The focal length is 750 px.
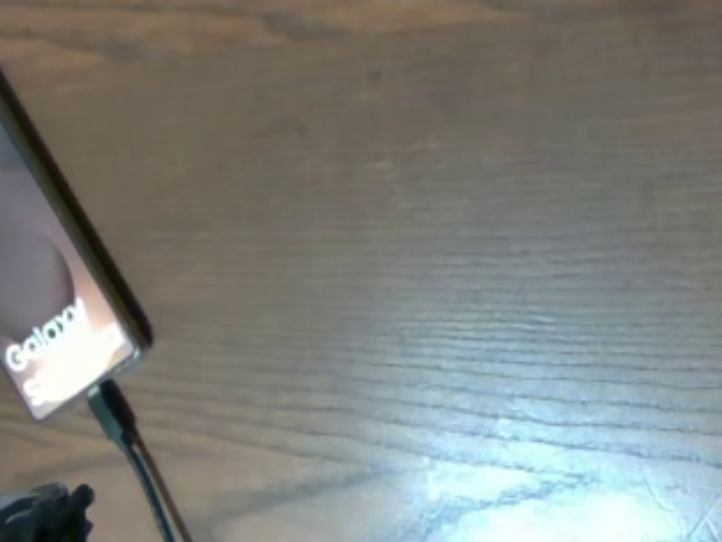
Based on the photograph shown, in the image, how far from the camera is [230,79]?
0.323 metres

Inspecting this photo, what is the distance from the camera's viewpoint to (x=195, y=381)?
35.0 cm

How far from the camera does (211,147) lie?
0.331 metres

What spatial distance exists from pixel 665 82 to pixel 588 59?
0.094 feet

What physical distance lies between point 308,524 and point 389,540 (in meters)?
0.038

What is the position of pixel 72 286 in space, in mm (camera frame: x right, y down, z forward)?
(-130, 7, 356)

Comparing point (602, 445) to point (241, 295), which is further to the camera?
point (241, 295)

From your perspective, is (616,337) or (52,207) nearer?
(616,337)

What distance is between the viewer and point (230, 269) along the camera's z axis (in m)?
0.335

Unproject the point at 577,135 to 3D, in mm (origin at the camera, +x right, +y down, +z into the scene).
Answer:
(81, -51, 273)

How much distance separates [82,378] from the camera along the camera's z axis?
36.3cm

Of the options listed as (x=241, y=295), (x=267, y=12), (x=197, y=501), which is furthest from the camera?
(x=197, y=501)

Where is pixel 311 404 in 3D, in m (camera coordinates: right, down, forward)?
(-0.021, 0.057, 0.330)

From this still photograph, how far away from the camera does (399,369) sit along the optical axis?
0.312 m

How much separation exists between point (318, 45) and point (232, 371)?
146mm

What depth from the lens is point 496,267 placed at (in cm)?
29.1

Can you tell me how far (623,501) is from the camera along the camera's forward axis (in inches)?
11.22

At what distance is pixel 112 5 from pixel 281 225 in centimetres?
12.5

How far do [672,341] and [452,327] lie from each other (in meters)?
0.085

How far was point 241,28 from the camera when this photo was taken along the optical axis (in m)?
0.318

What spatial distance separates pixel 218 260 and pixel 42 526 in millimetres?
248

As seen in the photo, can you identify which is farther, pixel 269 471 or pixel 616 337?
pixel 269 471

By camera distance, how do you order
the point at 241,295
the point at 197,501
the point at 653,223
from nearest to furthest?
the point at 653,223
the point at 241,295
the point at 197,501
